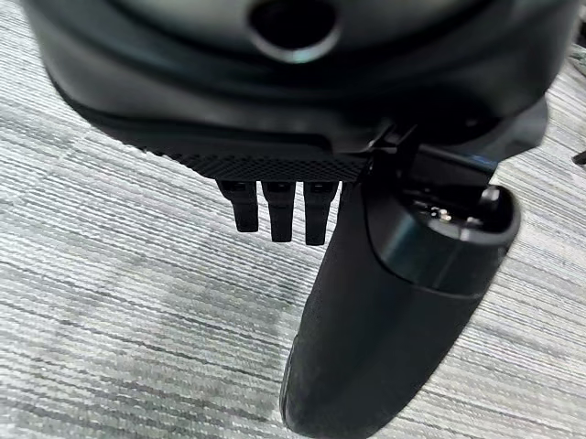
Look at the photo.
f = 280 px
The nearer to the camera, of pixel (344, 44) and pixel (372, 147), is pixel (344, 44).
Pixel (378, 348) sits three inches from the camera.
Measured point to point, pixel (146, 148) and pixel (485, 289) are three inches apart.
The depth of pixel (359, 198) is three inches.
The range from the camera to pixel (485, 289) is three inches.
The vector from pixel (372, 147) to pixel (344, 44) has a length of one inch.
